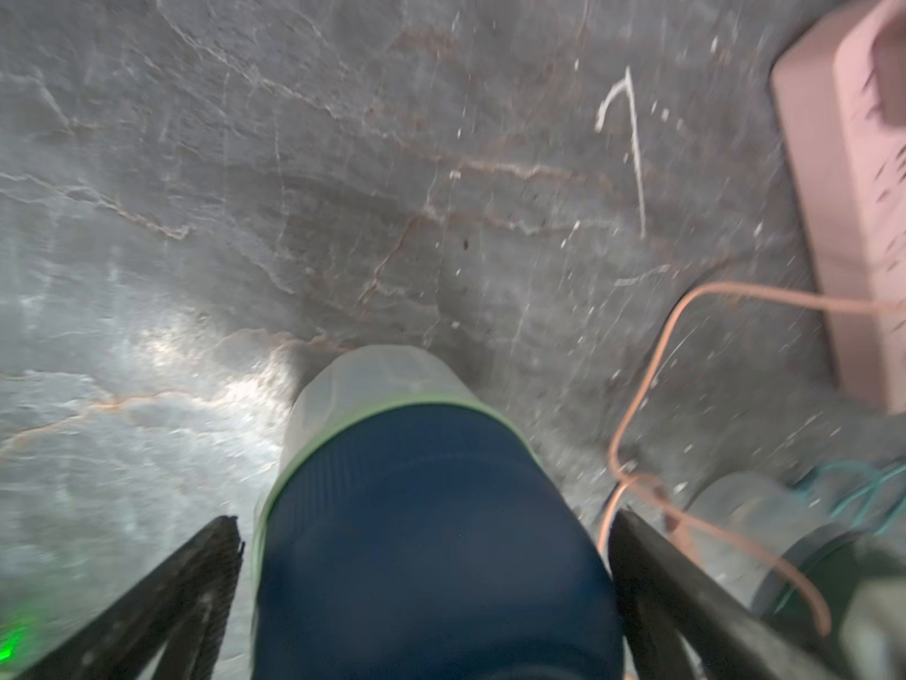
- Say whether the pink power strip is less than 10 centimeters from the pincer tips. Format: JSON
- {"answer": false}
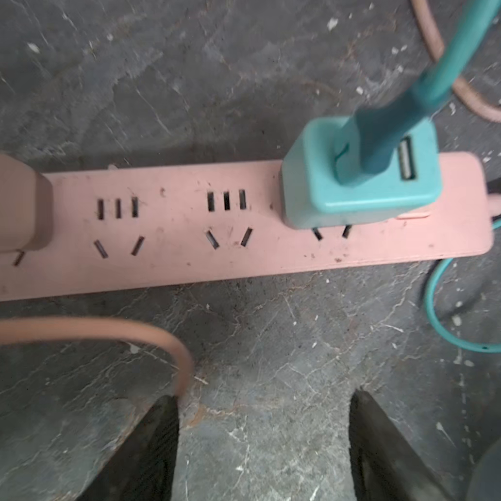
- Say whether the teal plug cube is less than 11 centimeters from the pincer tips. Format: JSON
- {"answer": true}
